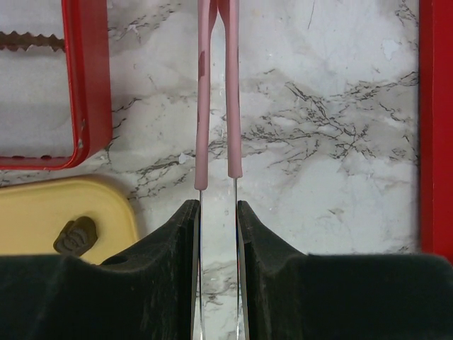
If a hook dragged the yellow tray at (37, 209) horizontally until it reached the nearer side edge of the picture, would it move right or left?
A) left
B) right
-> A
Mirror this picture across its vertical midline: is the red box at (83, 15) now left or right of centre?
A) left
B) right
-> B
Should a planner that only sees the right half of the picture be able to grasp the yellow tray at (37, 209)?
A) yes
B) no
-> B
